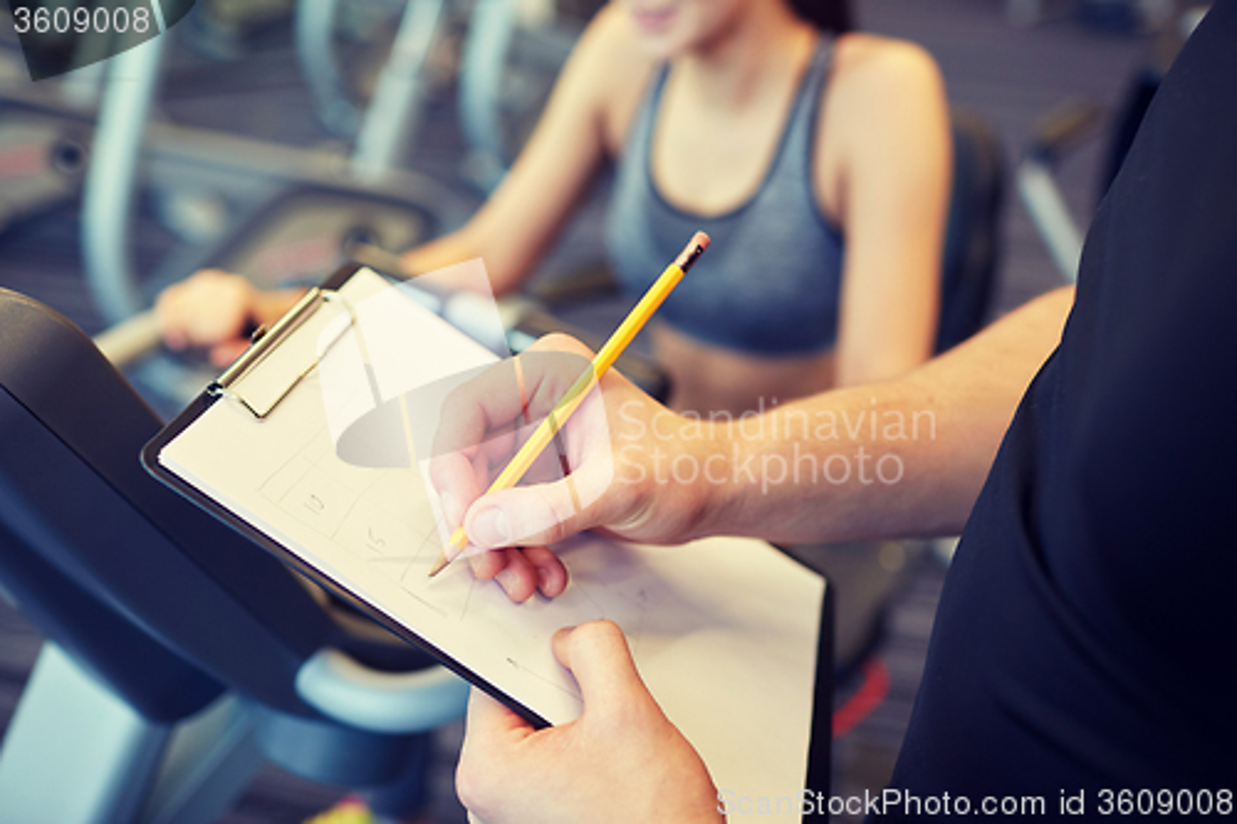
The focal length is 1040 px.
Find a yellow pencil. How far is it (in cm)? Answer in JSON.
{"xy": [585, 384], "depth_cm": 45.6}
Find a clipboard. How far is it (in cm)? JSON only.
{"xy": [468, 622], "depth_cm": 41.2}
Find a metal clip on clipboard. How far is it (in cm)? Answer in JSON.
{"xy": [270, 345], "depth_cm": 42.9}
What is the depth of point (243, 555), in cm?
44.5
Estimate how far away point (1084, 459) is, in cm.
33.0
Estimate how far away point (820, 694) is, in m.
0.457
